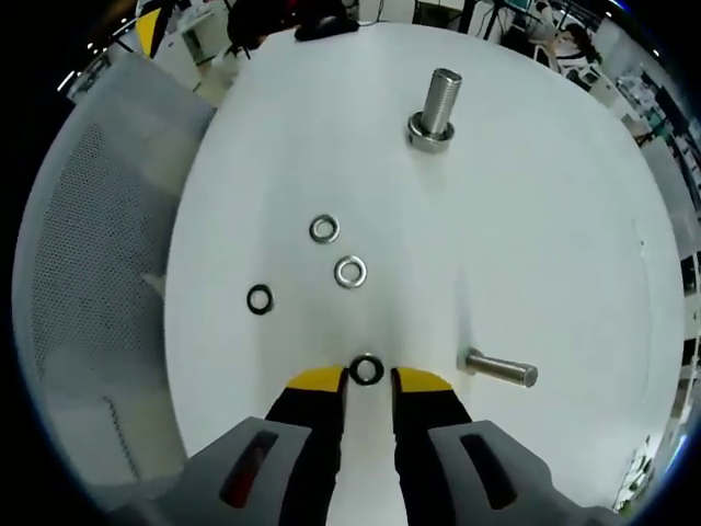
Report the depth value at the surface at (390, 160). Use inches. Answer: 6.1in
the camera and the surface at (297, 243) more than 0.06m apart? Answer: yes
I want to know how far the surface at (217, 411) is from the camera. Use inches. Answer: 4.5in
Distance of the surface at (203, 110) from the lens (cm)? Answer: 17.7cm
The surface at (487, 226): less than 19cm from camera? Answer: yes
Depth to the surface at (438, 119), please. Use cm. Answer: 12.9cm
